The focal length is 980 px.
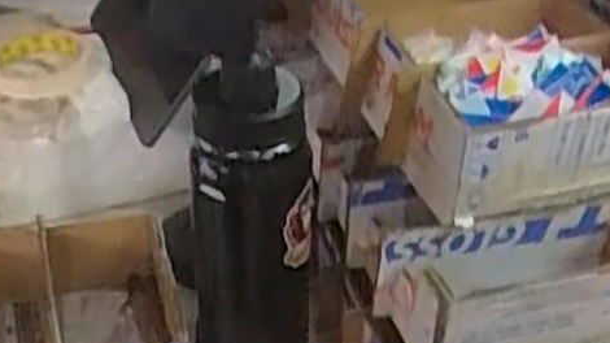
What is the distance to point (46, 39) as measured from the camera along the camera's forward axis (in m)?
0.90

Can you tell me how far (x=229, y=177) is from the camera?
0.60 meters

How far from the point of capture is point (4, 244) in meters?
0.78

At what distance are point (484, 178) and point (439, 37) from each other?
140mm

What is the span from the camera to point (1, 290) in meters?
0.78

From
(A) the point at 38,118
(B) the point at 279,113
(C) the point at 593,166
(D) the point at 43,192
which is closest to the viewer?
(B) the point at 279,113

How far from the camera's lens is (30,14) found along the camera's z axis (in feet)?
4.51

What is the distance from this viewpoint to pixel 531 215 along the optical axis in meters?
0.65

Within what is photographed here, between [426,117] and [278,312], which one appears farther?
[278,312]

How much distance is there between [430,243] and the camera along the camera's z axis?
637mm

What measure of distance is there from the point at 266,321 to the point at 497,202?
0.23 m

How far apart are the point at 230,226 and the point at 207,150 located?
93mm

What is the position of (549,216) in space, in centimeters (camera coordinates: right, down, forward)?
(15.9, 2.9, 65.1)

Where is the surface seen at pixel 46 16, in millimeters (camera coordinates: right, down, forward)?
(-352, -211, 1309)

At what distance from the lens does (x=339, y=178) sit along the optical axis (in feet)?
2.35

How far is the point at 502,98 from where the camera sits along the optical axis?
65.0 centimetres

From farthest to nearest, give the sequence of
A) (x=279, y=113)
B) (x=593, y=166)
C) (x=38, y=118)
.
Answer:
(x=38, y=118)
(x=593, y=166)
(x=279, y=113)

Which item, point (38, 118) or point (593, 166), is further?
point (38, 118)

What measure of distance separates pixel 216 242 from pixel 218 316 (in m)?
0.11

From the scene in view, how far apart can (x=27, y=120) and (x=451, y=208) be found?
39.4 cm

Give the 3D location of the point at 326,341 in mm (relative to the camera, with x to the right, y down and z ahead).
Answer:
(16, 129, 744)

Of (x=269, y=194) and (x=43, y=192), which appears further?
(x=43, y=192)

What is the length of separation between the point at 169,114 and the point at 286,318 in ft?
0.64
